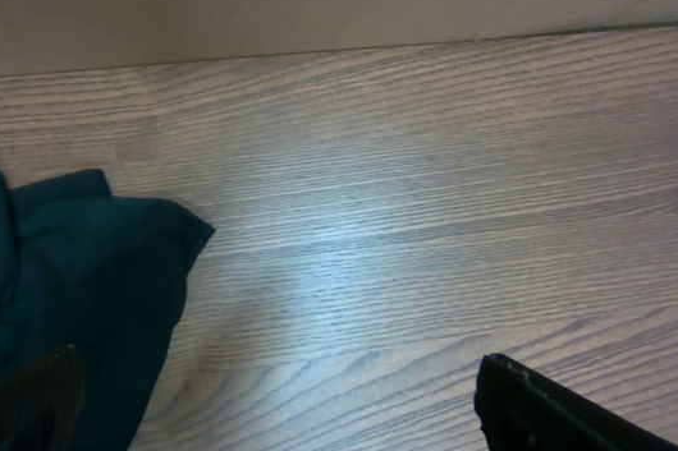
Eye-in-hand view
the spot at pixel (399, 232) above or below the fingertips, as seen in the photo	Above.
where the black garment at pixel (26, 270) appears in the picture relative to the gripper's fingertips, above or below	Above.
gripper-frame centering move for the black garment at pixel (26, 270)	18cm to the left, then 9cm down.
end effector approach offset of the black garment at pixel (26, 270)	18cm.
